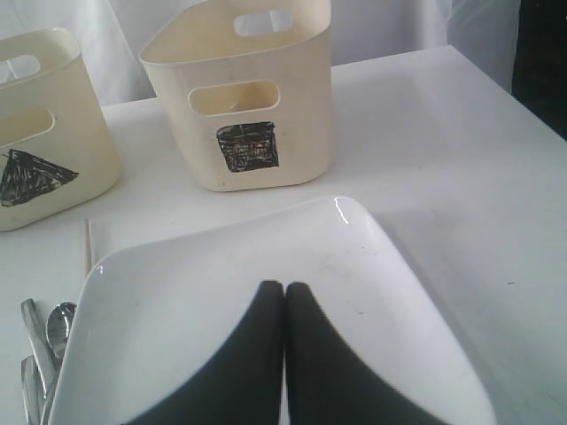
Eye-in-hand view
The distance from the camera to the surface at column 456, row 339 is 27.4 cm.
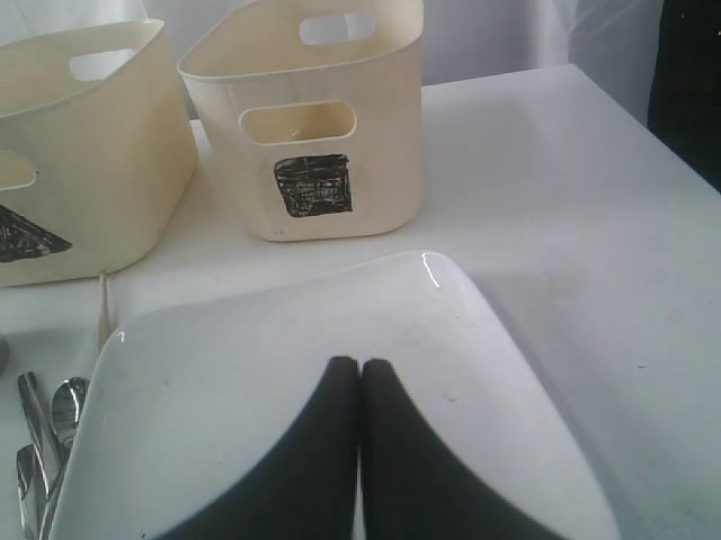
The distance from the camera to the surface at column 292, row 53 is 62.4 cm.
